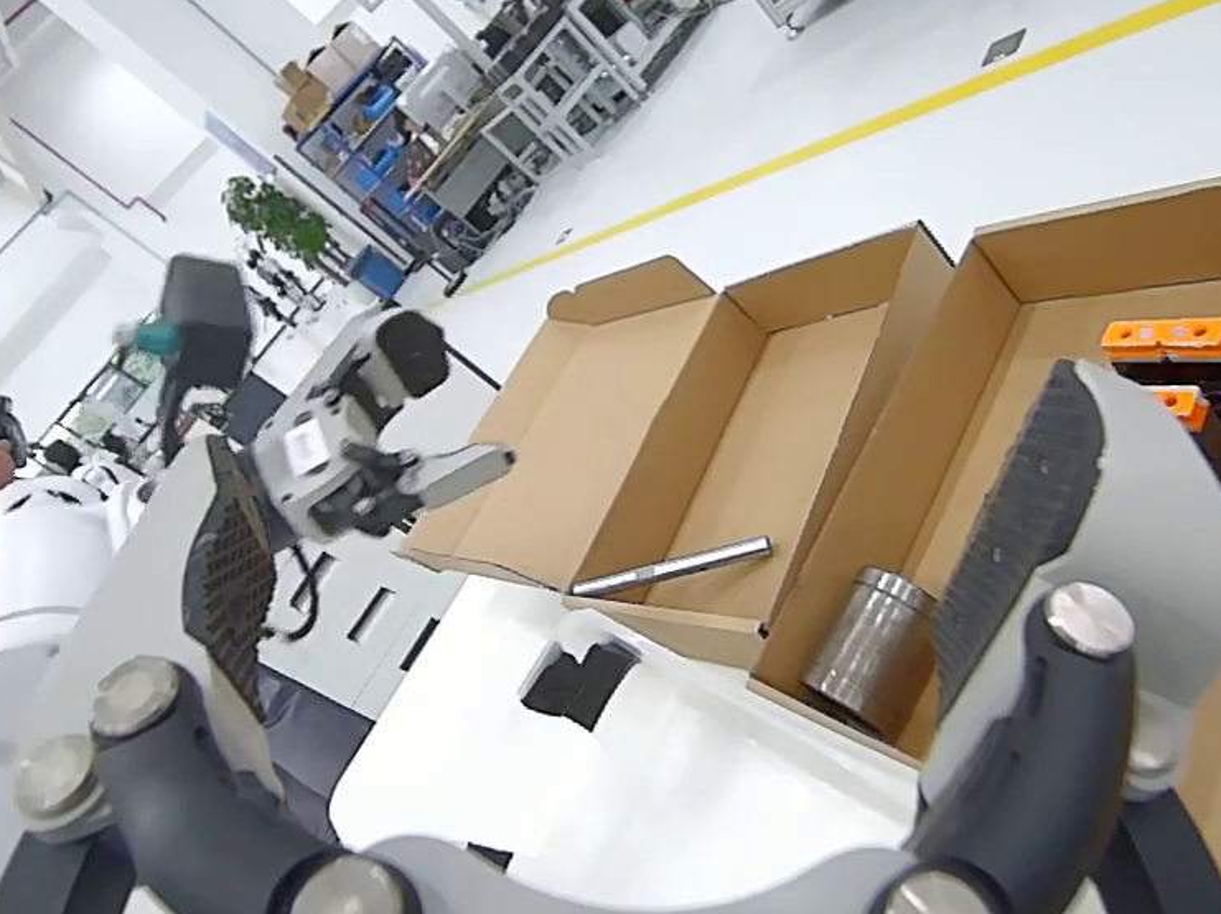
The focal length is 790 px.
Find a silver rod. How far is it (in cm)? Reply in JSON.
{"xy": [753, 545], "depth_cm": 56.3}
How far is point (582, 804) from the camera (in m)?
0.540
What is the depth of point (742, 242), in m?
2.695
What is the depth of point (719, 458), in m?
0.674
